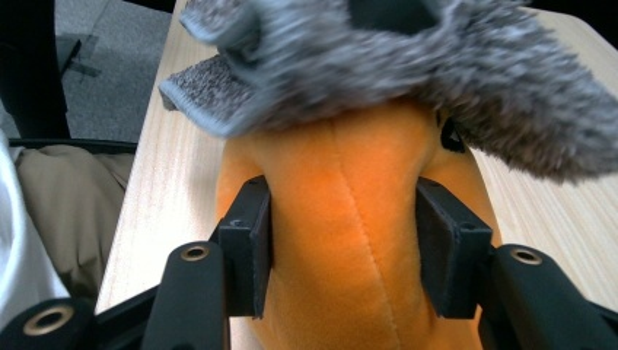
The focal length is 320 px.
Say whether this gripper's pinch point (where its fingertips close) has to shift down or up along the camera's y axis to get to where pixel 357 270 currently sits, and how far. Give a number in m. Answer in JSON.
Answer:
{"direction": "down", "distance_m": 0.017}

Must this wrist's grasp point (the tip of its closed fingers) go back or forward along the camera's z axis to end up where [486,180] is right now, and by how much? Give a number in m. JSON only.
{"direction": "forward", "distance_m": 0.139}

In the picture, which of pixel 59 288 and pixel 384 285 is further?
pixel 59 288

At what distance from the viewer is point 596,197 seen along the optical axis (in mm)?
265

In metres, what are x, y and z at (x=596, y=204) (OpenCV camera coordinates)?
(0.238, 0.025, 0.260)

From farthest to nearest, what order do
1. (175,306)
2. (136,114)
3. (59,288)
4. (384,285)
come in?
1. (136,114)
2. (59,288)
3. (384,285)
4. (175,306)

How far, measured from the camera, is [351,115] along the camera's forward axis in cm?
8.1

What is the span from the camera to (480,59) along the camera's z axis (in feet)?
0.261

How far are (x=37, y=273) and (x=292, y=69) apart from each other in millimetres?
250

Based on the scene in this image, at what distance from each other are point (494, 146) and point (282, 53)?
0.256 ft

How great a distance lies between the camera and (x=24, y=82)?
357 millimetres

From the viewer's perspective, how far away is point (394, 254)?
0.080 metres

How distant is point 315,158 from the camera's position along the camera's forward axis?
8.1 centimetres

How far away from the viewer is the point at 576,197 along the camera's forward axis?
0.855ft

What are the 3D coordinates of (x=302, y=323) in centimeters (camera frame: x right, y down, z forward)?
(-0.2, 4.0, 8.6)

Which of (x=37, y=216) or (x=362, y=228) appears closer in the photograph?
(x=362, y=228)

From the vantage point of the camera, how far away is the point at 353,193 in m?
0.080

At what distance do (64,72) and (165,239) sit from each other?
1272mm

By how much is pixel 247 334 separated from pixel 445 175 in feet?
0.387

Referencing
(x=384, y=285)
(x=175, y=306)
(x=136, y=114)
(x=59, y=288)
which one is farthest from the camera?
(x=136, y=114)

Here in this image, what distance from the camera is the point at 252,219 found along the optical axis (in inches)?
2.87

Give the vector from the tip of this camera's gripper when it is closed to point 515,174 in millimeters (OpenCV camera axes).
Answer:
(163, -7, 150)

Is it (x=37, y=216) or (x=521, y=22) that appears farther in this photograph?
(x=37, y=216)

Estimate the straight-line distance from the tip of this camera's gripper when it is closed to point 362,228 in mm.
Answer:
34

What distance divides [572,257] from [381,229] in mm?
226

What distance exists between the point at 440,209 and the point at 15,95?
0.483 meters

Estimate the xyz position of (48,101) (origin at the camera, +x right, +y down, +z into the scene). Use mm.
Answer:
(-319, -90, 385)
